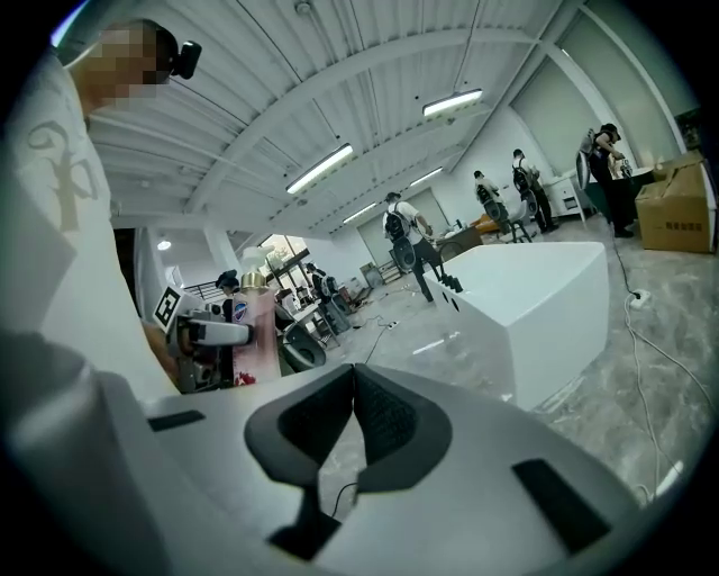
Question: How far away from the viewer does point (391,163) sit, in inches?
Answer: roughly 147.5 in

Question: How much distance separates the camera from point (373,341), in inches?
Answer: roughly 91.7 in

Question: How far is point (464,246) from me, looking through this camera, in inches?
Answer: roughly 91.1 in

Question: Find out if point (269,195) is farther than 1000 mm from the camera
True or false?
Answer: true

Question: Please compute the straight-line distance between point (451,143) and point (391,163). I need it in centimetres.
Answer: roughly 205.2 cm

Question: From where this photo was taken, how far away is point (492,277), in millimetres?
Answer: roughly 1497 mm

